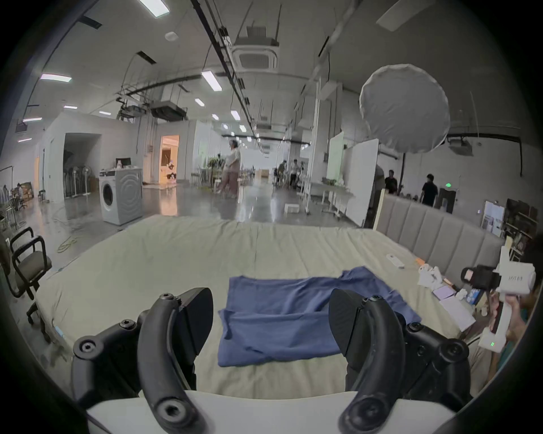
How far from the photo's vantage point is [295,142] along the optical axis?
7369mm

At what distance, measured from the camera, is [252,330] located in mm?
349

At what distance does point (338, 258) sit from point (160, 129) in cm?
871.8

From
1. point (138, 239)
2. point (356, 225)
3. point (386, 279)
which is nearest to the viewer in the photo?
point (386, 279)

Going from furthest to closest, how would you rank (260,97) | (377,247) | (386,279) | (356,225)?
(260,97) > (356,225) > (377,247) > (386,279)

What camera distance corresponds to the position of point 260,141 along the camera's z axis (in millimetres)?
7381

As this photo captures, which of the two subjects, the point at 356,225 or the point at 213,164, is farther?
the point at 213,164

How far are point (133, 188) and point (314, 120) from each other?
6.61 m

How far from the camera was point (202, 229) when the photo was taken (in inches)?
37.37

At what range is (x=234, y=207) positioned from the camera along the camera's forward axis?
3.66 m

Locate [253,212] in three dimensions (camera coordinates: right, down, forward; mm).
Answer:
(-388, -120, 3443)

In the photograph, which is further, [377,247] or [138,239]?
[377,247]

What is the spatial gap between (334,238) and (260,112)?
28.400ft

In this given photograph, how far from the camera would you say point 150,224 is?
0.92m

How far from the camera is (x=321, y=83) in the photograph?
4.84m

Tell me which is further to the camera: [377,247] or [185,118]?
[185,118]

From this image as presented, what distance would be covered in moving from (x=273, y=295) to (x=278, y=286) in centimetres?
4.8

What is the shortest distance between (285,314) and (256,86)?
866.0 cm

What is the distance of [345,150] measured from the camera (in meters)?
3.98

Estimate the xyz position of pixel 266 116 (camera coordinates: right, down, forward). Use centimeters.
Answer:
(-26.9, -539.6, 751.6)

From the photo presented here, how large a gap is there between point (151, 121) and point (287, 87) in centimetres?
660.4

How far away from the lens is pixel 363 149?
114.63 inches

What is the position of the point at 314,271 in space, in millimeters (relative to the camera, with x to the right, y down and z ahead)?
(181, 232, 652)
